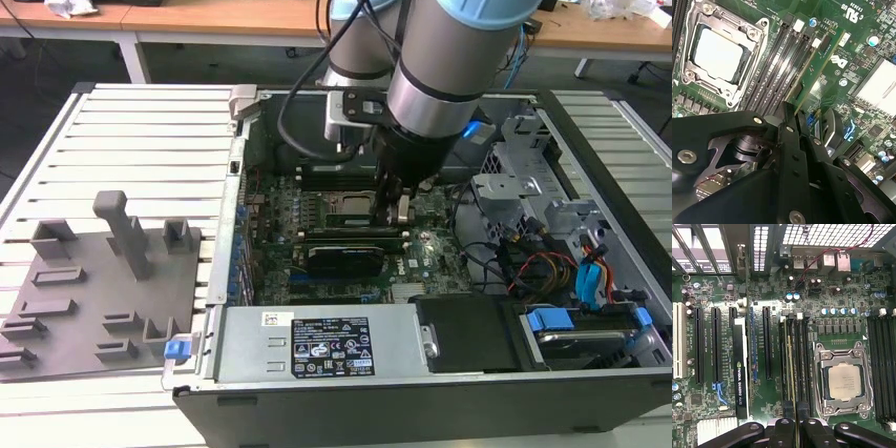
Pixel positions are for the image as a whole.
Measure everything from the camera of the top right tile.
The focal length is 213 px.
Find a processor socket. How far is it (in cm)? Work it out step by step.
Position in the image: (720, 53)
Edge pixels: (708, 90), (731, 13)
Apparent size = √((731 - 708)² + (90 - 13)²) = 80 px
Actual size ≈ 8.2 cm
Depth = focal length · actual size / apparent size = 213 · 8.2 / 80 = 21.8 cm
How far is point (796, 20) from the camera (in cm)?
18.7
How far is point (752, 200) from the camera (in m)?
0.073
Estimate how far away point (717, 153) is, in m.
0.102
